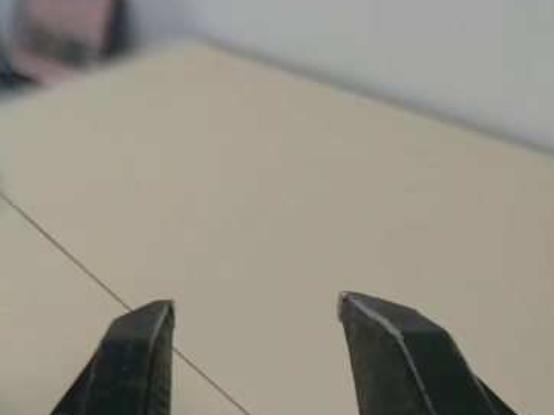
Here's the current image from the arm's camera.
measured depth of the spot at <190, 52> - 32 inches
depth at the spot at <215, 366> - 13 inches
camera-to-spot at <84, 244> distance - 18 inches
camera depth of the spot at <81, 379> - 3 inches
